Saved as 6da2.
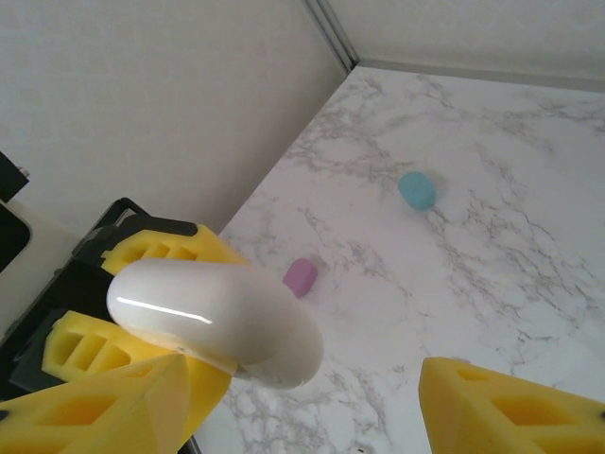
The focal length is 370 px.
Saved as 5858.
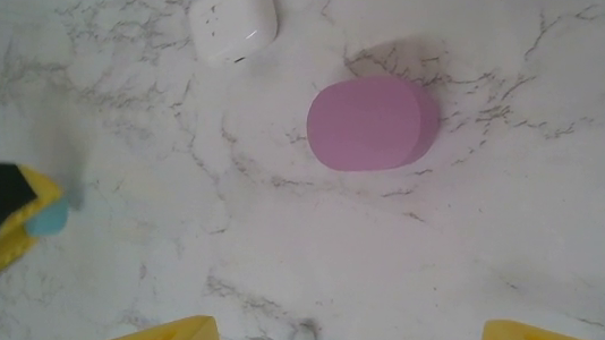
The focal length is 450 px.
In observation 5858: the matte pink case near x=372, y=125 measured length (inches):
2
